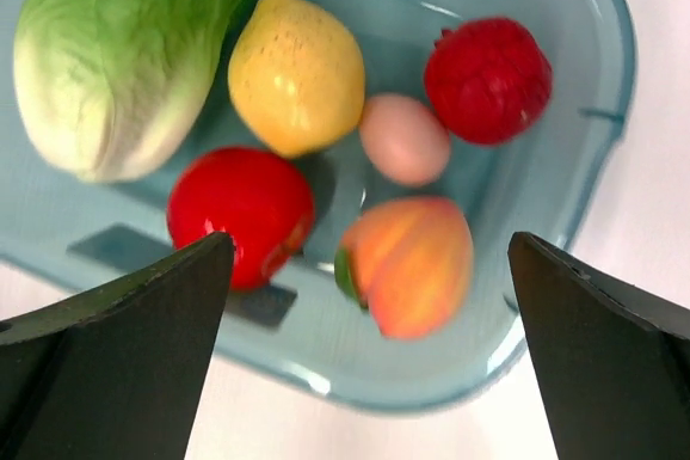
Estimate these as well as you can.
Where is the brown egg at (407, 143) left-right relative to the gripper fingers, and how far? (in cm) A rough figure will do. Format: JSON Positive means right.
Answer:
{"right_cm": 2}
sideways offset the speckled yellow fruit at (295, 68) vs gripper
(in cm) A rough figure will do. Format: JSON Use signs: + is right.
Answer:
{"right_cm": -4}
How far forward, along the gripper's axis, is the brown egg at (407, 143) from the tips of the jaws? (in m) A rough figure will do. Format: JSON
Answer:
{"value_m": 0.10}
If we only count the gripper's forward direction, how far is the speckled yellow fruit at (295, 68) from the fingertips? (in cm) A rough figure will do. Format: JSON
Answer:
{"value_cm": 11}
